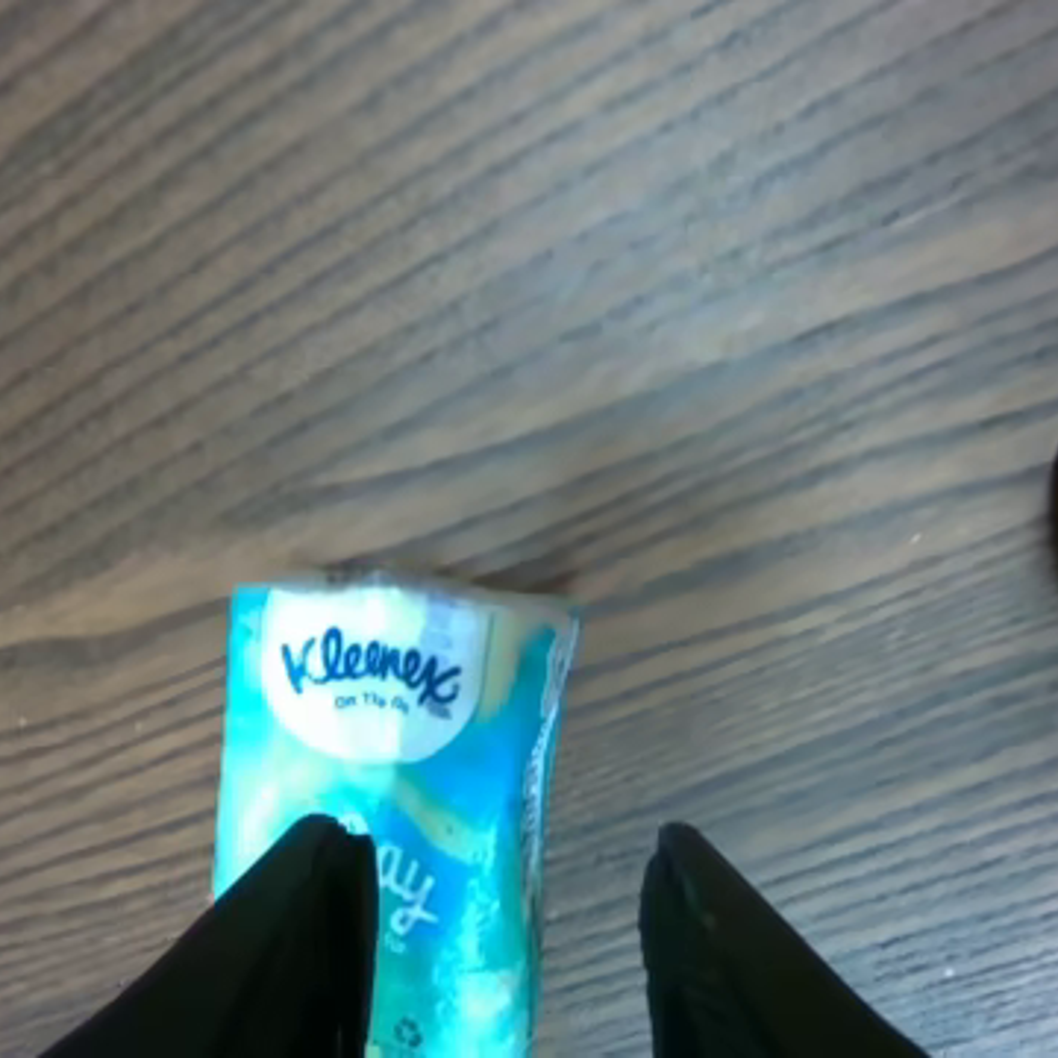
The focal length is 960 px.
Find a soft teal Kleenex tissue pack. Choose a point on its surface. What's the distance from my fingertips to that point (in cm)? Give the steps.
Where the fingertips would meet: at (489, 868), depth ≈ 9.5 cm
Soft teal Kleenex tissue pack: at (395, 671), depth ≈ 13.5 cm
Ahead = object depth - fingertip depth = 13.5 - 9.5 = 4.0 cm
Right of the fingertips ≈ -1.4 cm
Down from the fingertips ≈ -1.4 cm
Total distance = √(ahead² + right² + down²) = √(4.0² + (-1.4)² + (-1.4)²) = 4.5 cm
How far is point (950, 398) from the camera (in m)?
0.15
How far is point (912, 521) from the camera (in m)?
0.15
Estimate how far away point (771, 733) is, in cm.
16.0
